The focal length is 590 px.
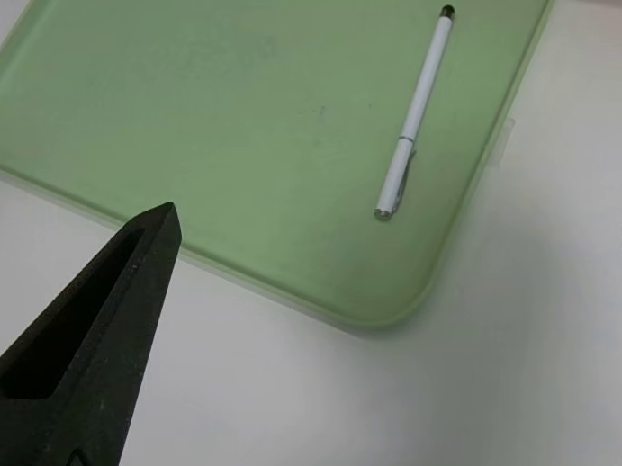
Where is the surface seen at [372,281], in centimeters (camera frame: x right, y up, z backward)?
(3.3, -2.5, -30.7)

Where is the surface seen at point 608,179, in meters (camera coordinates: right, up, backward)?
(0.150, 0.027, -0.285)

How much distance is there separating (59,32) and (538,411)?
0.431m

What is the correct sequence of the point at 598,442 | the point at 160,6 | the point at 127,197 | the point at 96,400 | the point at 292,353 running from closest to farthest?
the point at 96,400 → the point at 598,442 → the point at 292,353 → the point at 127,197 → the point at 160,6

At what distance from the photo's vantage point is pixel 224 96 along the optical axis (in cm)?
38.6

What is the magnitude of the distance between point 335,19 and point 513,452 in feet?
0.907

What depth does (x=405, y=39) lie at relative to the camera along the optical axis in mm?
354

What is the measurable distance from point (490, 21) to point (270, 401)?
0.249 m

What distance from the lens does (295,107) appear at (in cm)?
36.3

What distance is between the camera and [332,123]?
350mm

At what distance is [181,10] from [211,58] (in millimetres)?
55

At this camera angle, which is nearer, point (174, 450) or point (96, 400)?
point (96, 400)

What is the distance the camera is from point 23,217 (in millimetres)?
410

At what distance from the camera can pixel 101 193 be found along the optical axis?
0.391 meters

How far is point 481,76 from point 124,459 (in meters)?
0.289

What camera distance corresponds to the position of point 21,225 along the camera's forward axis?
0.408 metres

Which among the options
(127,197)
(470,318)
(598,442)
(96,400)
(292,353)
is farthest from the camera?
(127,197)

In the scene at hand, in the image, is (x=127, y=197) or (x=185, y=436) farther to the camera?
(x=127, y=197)

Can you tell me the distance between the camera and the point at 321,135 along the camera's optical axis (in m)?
0.350

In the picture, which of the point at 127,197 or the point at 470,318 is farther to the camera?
the point at 127,197

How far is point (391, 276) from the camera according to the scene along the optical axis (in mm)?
304

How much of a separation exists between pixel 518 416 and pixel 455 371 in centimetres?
3.5

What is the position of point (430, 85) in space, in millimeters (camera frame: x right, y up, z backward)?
(69, 84, -331)
